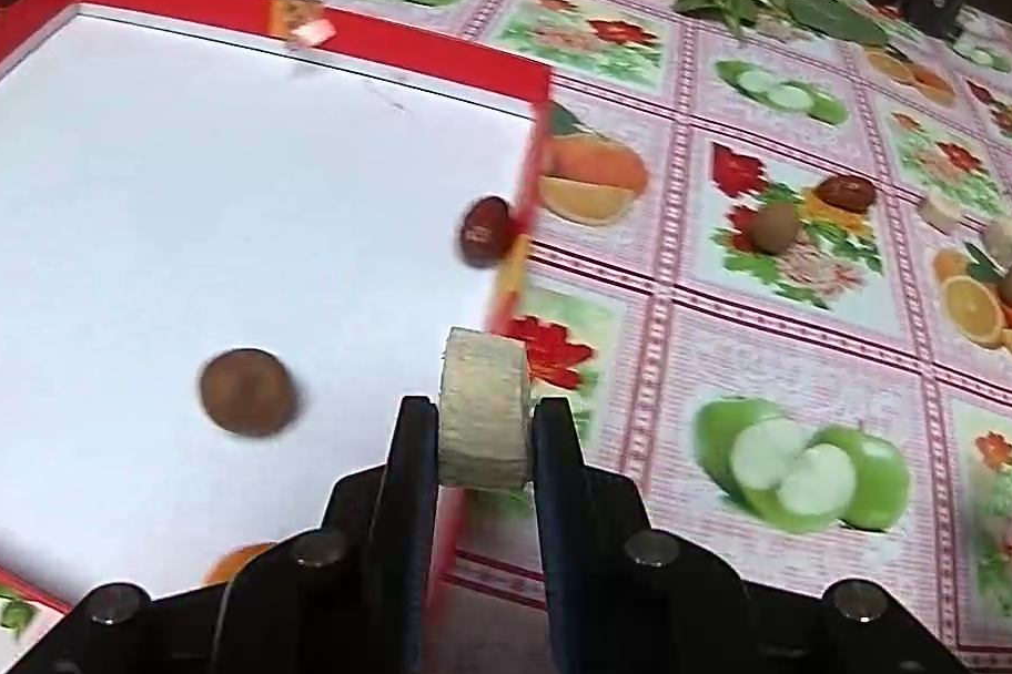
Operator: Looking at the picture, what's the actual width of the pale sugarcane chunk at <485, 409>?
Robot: It's about 0.016 m across.
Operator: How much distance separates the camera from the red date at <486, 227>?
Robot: Roughly 0.217 m from the viewpoint.
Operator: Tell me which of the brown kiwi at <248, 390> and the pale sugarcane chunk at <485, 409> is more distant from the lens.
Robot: The brown kiwi, by depth.
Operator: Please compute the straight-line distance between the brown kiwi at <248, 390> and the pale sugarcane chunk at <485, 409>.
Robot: ~0.069 m
